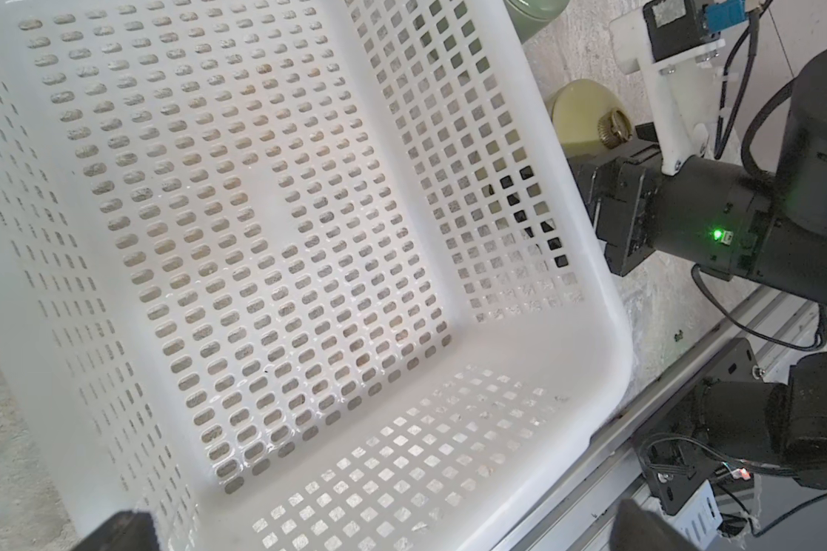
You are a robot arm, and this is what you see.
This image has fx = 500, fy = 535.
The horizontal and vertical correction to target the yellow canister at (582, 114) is 13.2 cm right and 0.5 cm up.
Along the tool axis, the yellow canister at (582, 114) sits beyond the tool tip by 28.1 cm.
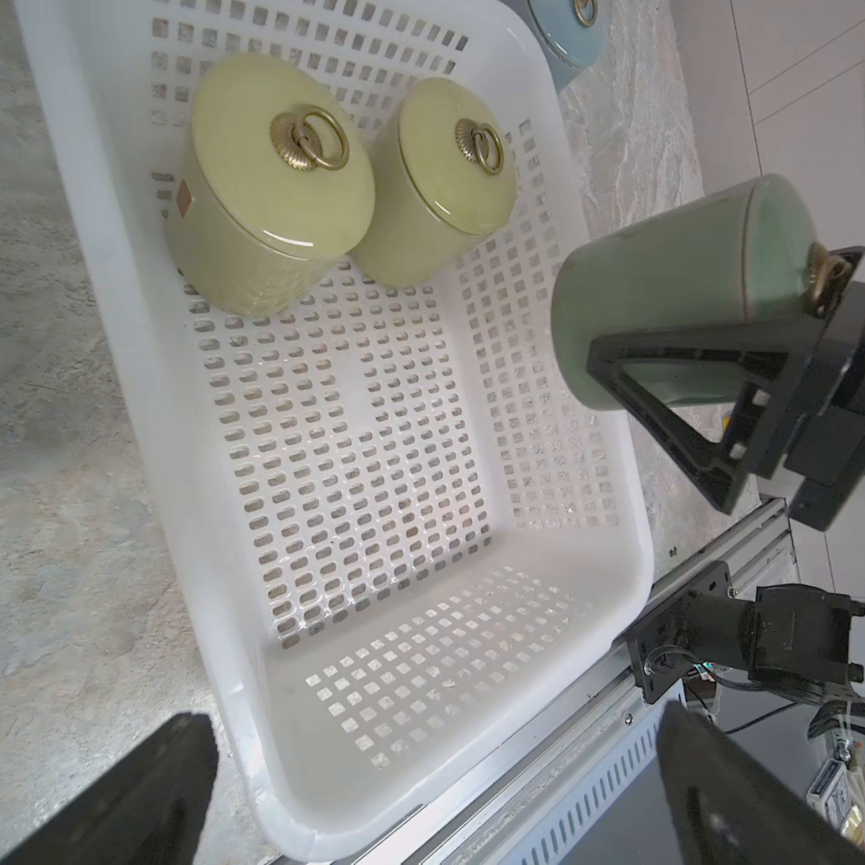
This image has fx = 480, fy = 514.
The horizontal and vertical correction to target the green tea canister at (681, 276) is 9.6 cm right and 5.8 cm up.
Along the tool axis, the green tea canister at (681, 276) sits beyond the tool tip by 14.0 cm.
